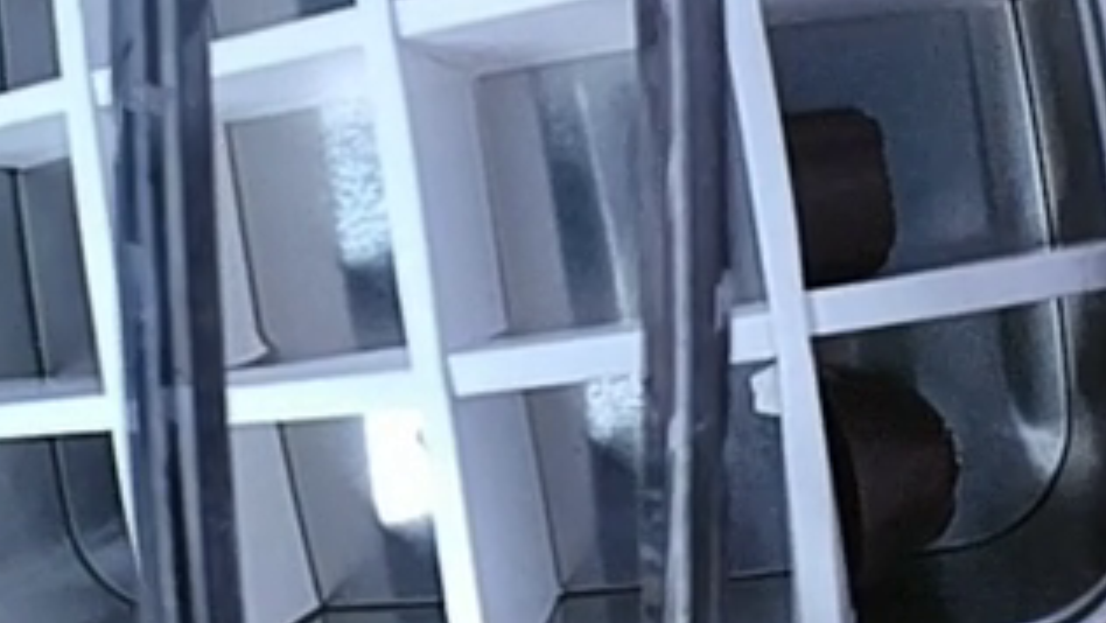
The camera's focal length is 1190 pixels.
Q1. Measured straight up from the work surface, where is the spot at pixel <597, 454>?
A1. 0.000 m.

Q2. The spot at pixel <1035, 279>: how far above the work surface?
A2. 0.050 m.

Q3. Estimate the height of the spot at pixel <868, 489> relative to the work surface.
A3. 0.037 m.

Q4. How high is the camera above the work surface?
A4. 0.194 m.

